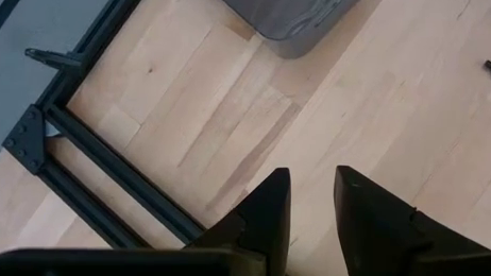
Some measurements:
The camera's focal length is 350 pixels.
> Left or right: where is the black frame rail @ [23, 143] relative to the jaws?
Left
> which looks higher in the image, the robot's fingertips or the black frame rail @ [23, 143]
The black frame rail @ [23, 143]
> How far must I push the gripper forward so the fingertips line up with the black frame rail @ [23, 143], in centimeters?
Approximately 26.0cm
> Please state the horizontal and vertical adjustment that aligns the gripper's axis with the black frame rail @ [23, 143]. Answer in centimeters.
Left 29.8cm; down 9.6cm
